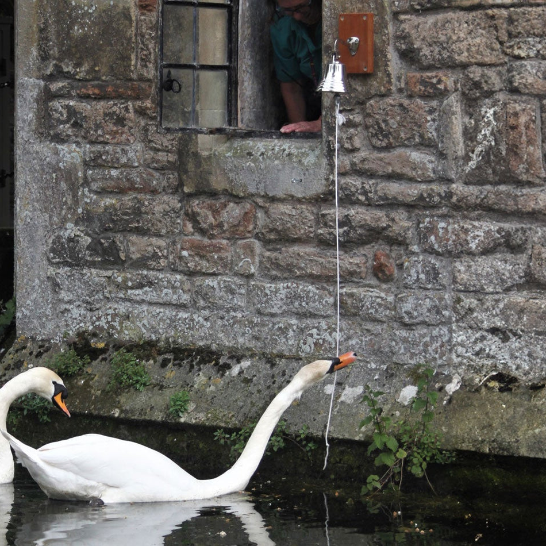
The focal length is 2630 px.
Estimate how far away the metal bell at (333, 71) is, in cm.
1370.3
